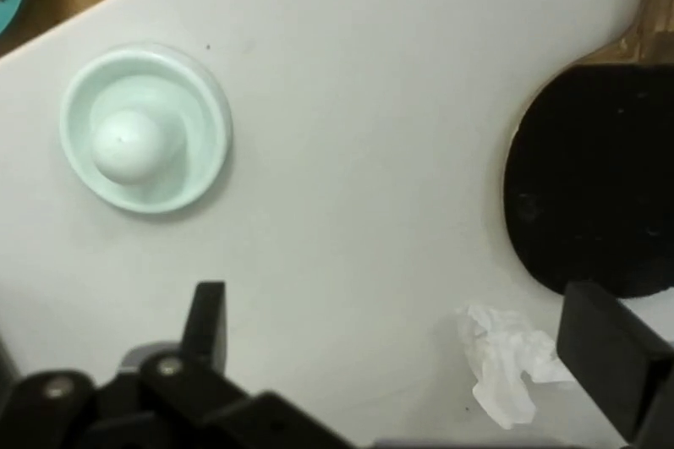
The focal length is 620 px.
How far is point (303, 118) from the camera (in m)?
0.374
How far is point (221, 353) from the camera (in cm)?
13.7
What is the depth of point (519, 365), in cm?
40.2
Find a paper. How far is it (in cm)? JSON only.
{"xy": [509, 348], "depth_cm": 39.9}
